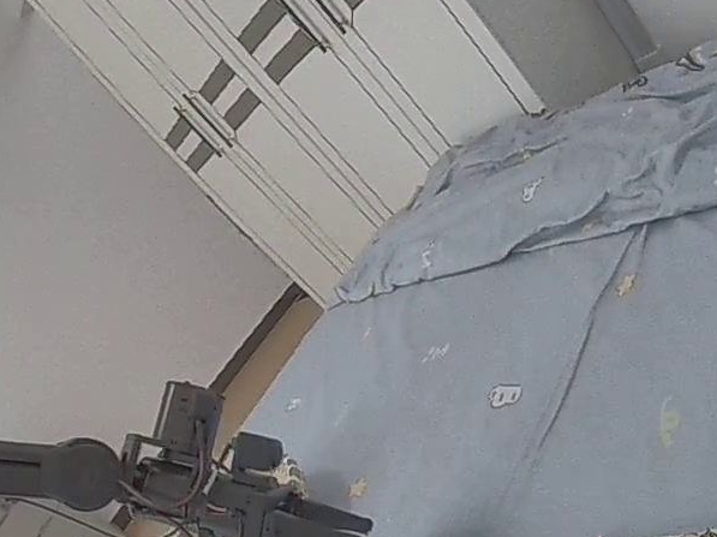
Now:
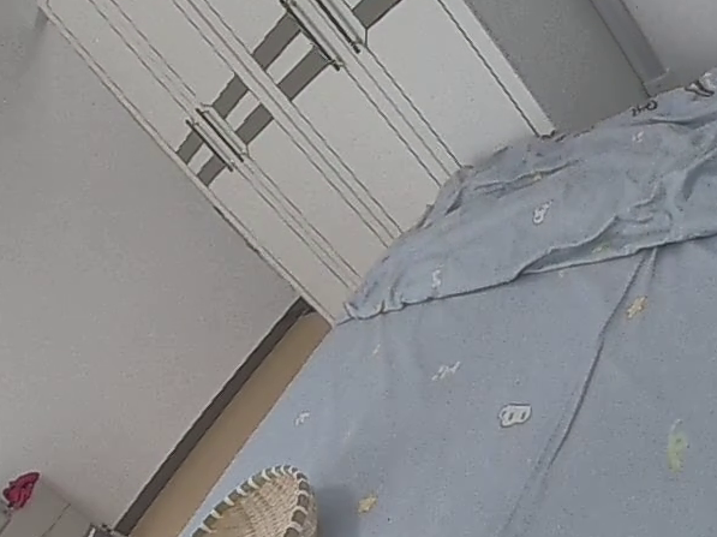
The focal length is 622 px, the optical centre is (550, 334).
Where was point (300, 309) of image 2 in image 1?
[293, 294]
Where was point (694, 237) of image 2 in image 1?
[685, 212]
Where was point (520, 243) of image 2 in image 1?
[510, 222]
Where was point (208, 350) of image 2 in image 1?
[202, 337]
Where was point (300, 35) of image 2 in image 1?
[286, 17]
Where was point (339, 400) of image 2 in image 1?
[330, 384]
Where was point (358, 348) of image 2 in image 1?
[349, 332]
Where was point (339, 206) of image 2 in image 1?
[329, 189]
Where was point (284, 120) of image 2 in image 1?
[271, 104]
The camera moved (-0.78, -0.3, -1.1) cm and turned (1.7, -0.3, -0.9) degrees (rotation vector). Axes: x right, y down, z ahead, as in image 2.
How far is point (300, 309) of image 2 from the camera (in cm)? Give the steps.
Same point in image 1: (293, 294)
Lens distortion: too large to triangulate
Depth ~ 371.0 cm
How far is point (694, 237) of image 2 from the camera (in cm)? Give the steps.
Same point in image 1: (685, 212)
Lens distortion: small
Corrected for the turn = (685, 212) rotated by (-1.7, 0.3, 0.9) degrees = (689, 233)
Shift in x = 689 - 694 = -5 px, too small to triangulate
Depth ~ 77.3 cm
